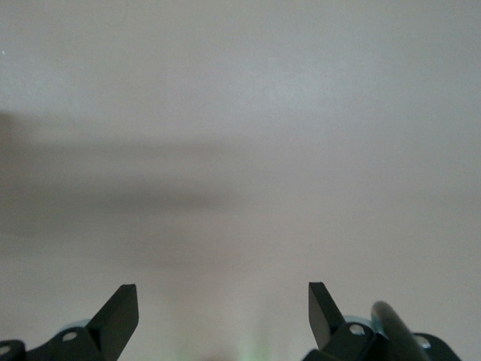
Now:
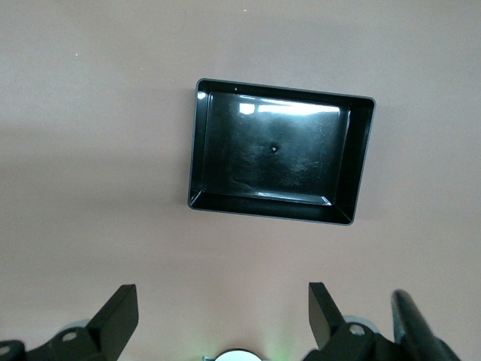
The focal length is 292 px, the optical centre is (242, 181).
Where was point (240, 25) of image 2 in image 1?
[190, 15]
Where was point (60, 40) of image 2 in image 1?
out of view
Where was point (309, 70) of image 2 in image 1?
[272, 63]
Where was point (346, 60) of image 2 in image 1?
[313, 51]
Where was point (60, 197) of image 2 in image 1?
[1, 214]
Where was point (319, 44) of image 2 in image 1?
[282, 34]
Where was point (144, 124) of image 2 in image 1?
[90, 130]
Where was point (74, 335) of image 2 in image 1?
on the gripper
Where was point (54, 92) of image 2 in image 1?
out of view
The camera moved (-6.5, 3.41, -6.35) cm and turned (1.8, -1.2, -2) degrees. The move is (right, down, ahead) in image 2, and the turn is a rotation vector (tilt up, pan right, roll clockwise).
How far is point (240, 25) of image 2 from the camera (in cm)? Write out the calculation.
Match in image 1: (190, 15)
Lens distortion: small
With the camera's turn undone = (190, 15) rotated by (-1.8, 1.2, 2) degrees = (203, 26)
Disparity in x = 203 - 240 = -37 px
Pixels from centre = 203 - 242 = -39 px
Depth = (focal length · move right - pixels from centre · move ahead) / disparity = (292 · (-6.5) - (-39) · (-6.35)) / (-37) = (-1898 - 247.65) / (-37) = -2145.65 / (-37) = 58.0 cm
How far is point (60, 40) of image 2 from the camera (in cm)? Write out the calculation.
Match in image 1: out of view, so can't triangulate
Depth ≈ 59.3 cm
